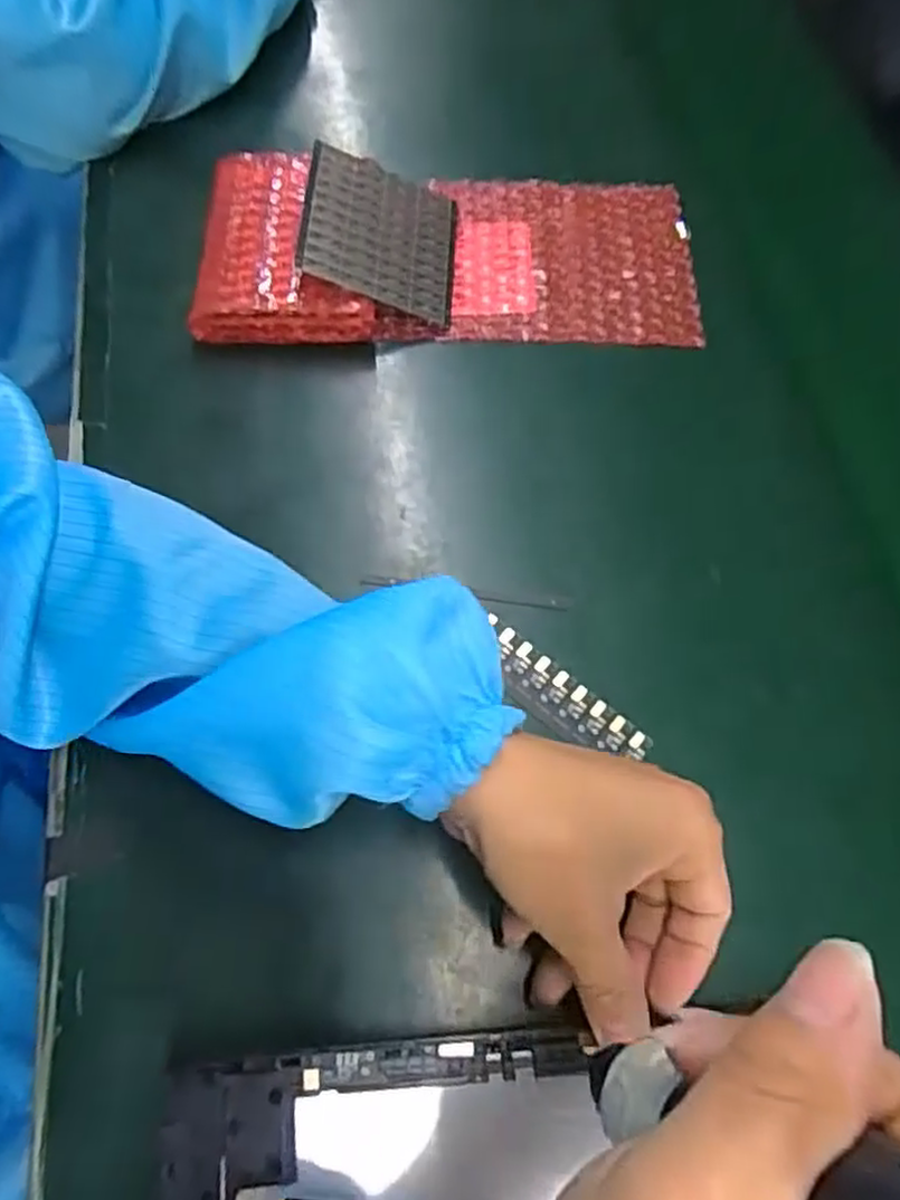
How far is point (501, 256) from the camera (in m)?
0.429
